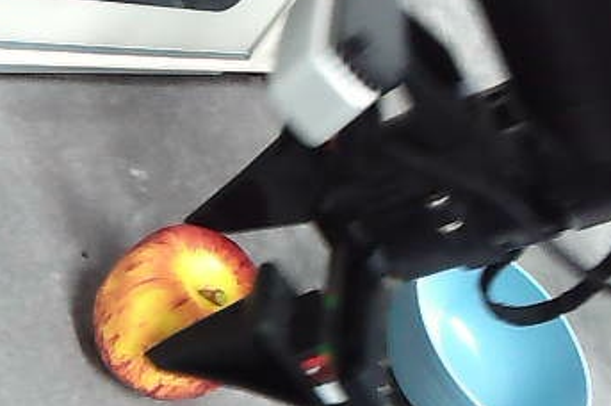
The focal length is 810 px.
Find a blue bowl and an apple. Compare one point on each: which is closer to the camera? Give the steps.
Blue bowl: at (492, 383), depth: about 47.8 cm
Apple: at (184, 273), depth: about 33.8 cm
Compare the depths: 33.8 < 47.8
Closer: apple
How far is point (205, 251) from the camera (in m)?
0.348
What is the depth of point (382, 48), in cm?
26.4
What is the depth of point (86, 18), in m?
0.406
